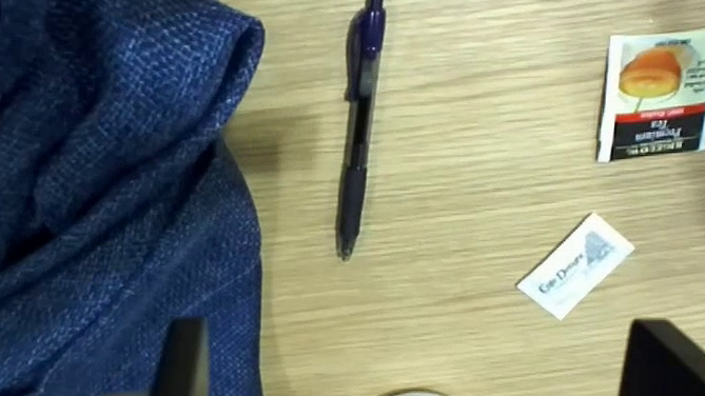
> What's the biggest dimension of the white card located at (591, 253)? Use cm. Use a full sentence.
Along its longest axis, the white card located at (591, 253) measures 5.8 centimeters.
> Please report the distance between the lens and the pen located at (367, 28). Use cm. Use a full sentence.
The distance from the camera to the pen located at (367, 28) is 35.0 centimeters.
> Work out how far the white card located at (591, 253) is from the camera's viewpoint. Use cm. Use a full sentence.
Along the camera's viewing axis, the white card located at (591, 253) is 42.8 centimeters out.
